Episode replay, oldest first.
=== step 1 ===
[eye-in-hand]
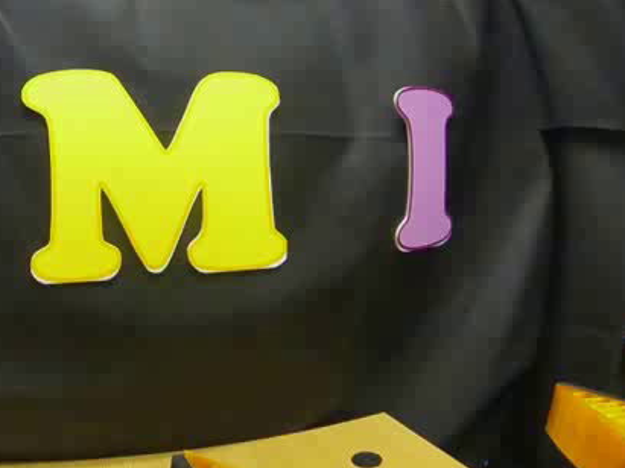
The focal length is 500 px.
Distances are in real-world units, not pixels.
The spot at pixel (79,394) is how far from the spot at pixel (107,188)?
30.2 centimetres
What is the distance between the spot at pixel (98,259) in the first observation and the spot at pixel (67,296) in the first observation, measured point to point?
6.4 centimetres
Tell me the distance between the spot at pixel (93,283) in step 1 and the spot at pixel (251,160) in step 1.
27.6 centimetres
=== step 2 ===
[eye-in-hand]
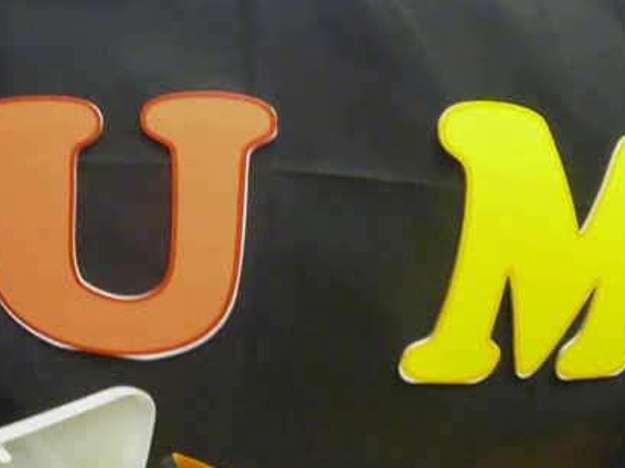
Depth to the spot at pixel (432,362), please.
45.2 centimetres
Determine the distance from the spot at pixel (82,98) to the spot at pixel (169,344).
27.9 centimetres
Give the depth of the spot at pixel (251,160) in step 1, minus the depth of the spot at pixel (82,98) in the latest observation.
23.9 centimetres
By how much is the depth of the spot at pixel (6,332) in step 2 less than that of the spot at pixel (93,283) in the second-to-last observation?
11.3 centimetres
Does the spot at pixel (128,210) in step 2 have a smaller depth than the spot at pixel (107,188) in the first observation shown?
yes
